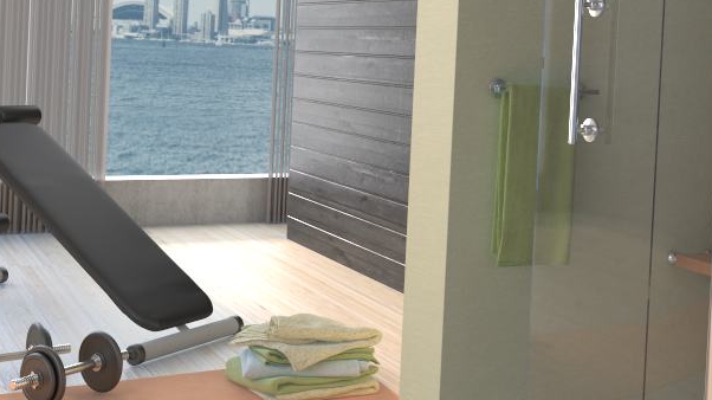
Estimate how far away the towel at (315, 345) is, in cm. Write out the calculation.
Edge pixels: (230, 343), (381, 335)
Actual span: about 46.3 cm
Apparent span = sqrt((381 - 230)^2 + (343 - 335)^2) = 151 px
Focal length: about 1050 px
Depth = focal length * actual span / apparent span = 1050 * 46.3 / 151 = 322.0 cm
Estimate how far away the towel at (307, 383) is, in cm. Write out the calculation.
Edge pixels: (226, 363), (368, 382)
Actual span: about 43.8 cm
Apparent span = sqrt((368 - 226)^2 + (382 - 363)^2) = 143 px
Depth = focal length * actual span / apparent span = 1050 * 43.8 / 143 = 321.6 cm
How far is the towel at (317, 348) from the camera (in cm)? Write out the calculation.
Edge pixels: (234, 337), (377, 344)
Actual span: about 44.3 cm
Apparent span = sqrt((377 - 234)^2 + (344 - 337)^2) = 143 px
Depth = focal length * actual span / apparent span = 1050 * 44.3 / 143 = 325.3 cm
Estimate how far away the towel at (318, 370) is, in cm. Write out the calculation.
Edge pixels: (239, 353), (368, 368)
Actual span: about 39.8 cm
Apparent span = sqrt((368 - 239)^2 + (368 - 353)^2) = 130 px
Depth = focal length * actual span / apparent span = 1050 * 39.8 / 130 = 321.5 cm
